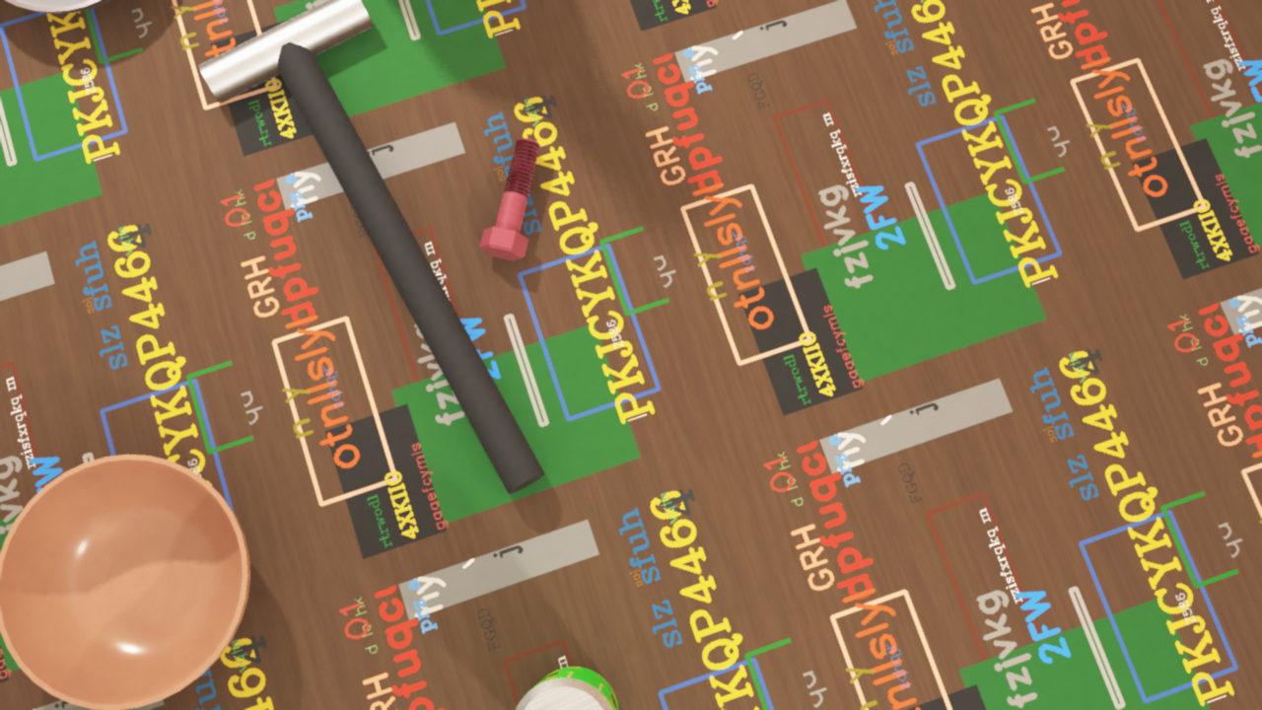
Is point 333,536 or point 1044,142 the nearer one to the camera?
point 333,536

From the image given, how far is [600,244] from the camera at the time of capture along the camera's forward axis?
31.43 inches

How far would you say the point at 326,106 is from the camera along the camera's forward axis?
2.588ft

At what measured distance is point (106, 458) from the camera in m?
0.71

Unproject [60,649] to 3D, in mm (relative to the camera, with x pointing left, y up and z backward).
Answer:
(328, -169, -721)

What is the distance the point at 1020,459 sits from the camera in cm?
77.3

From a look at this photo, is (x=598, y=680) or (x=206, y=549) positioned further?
(x=206, y=549)

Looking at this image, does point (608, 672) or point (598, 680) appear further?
point (608, 672)

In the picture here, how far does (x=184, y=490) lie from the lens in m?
0.74

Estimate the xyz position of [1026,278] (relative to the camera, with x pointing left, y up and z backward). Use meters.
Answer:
(-0.251, 0.048, -0.796)

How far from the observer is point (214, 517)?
742 millimetres

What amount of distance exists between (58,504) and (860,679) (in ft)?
1.57

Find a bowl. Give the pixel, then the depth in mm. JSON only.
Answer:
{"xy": [122, 582], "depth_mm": 750}

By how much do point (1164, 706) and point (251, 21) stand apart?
0.71 meters

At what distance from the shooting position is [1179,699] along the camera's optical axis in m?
0.74

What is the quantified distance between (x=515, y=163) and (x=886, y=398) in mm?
276

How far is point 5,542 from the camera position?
705mm

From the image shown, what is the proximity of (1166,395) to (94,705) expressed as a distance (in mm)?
657
